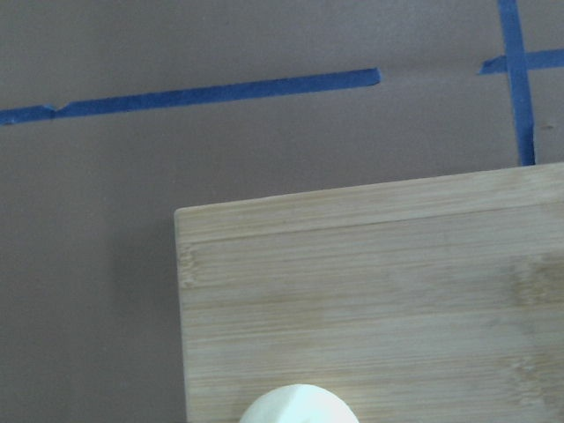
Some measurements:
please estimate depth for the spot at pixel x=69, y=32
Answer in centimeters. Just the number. 26
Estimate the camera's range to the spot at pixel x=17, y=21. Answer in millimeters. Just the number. 261
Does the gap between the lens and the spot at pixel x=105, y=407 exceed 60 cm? No.
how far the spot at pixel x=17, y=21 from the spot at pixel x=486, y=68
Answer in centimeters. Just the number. 29
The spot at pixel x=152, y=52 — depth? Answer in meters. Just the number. 0.25
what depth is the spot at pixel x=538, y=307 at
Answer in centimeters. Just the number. 19
